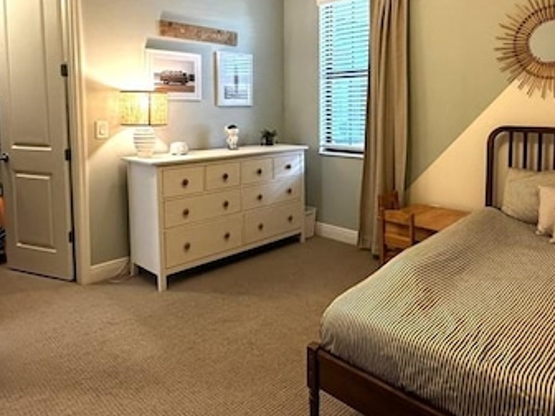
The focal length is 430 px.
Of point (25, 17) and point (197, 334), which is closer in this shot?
point (197, 334)

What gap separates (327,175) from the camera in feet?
13.6

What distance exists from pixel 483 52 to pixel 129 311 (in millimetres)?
2978

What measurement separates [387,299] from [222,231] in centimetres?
205

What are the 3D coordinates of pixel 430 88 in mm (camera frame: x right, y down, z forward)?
(1218, -956, 3207)

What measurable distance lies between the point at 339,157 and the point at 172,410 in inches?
101

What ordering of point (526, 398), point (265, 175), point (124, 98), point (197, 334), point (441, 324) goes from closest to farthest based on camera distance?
1. point (526, 398)
2. point (441, 324)
3. point (197, 334)
4. point (124, 98)
5. point (265, 175)

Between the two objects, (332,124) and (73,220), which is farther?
(332,124)

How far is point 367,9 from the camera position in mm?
3497

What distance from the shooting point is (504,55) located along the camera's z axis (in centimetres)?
276

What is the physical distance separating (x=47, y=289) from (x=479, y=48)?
3533mm

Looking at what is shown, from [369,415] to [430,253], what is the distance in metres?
0.75

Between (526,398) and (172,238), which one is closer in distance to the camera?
(526,398)

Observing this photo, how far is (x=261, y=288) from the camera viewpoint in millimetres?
3213

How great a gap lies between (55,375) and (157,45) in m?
2.34

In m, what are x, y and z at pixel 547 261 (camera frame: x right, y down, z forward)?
(1.25, 0.24, 1.95)

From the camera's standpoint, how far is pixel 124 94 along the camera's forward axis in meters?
3.13

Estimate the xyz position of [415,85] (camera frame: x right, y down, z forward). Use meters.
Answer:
(1.13, -1.01, 3.29)

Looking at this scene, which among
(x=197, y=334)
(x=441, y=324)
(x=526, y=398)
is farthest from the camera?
(x=197, y=334)

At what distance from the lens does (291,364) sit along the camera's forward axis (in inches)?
91.8

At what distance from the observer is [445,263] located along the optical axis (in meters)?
1.92

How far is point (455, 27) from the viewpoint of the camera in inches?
117

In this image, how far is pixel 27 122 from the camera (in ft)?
11.0
